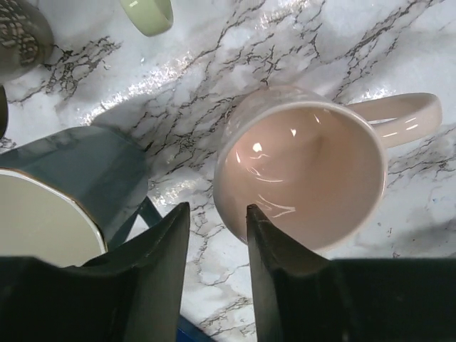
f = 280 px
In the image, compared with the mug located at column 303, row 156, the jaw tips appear lower.
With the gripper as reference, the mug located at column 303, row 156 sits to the right.
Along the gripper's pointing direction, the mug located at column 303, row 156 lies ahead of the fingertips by 6.8 cm.
